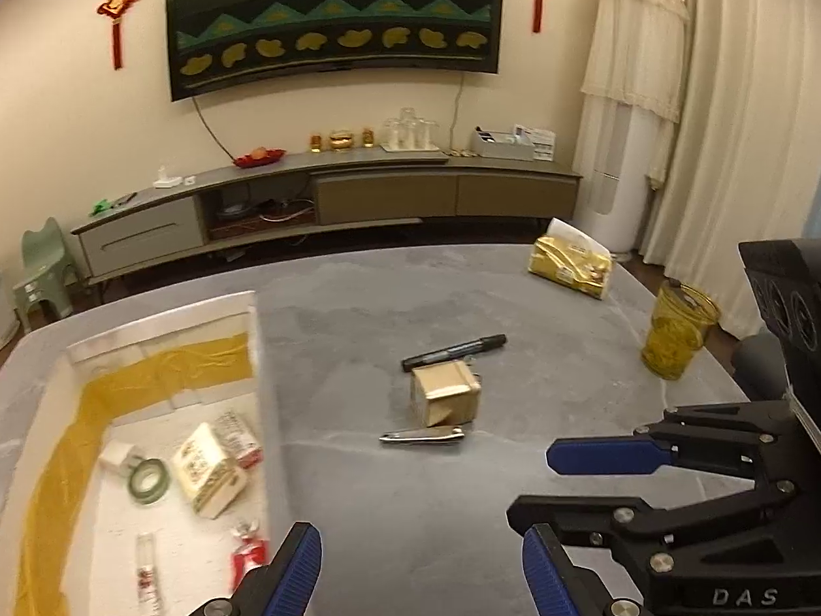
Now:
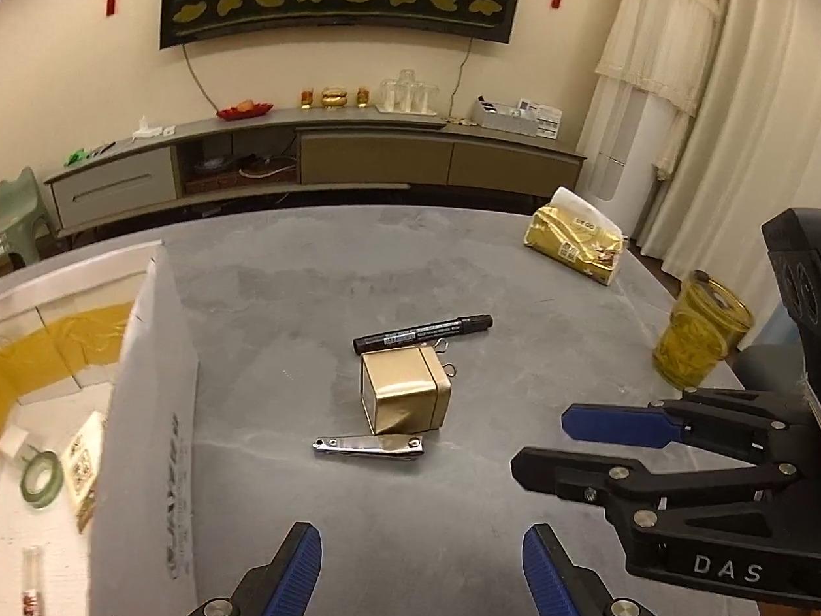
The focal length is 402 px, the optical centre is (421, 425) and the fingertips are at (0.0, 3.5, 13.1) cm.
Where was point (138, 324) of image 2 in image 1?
[257, 352]
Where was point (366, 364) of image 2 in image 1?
[416, 376]
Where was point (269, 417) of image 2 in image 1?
[343, 421]
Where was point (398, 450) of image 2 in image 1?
[445, 436]
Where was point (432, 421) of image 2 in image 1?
[468, 415]
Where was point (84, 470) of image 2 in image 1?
[200, 465]
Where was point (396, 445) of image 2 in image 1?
[443, 433]
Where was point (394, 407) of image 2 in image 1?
[440, 405]
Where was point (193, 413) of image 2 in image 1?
[278, 422]
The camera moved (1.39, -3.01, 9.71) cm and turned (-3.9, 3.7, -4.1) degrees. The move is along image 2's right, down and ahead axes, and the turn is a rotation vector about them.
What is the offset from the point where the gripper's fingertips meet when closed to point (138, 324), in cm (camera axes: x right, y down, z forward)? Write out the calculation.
In image 1: (257, 352)
Lens distortion: too large to triangulate
Estimated depth ≈ 16.9 cm
Right of the camera ≈ -14.9 cm
Down from the camera ≈ -5.3 cm
Offset = (right, down, depth) - fingertips = (-14.9, -5.3, 16.9) - (0.0, 3.5, 13.1) = (-14.9, -8.8, 3.8) cm
Between the fingers? no
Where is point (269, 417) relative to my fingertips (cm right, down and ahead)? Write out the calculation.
In image 1: (343, 421)
Lens distortion: too large to triangulate
Estimated depth ≈ 28.6 cm
Right of the camera ≈ -11.4 cm
Down from the camera ≈ -0.6 cm
Offset = (right, down, depth) - fingertips = (-11.4, -0.6, 28.6) - (0.0, 3.5, 13.1) = (-11.4, -4.1, 15.5) cm
Between the fingers? no
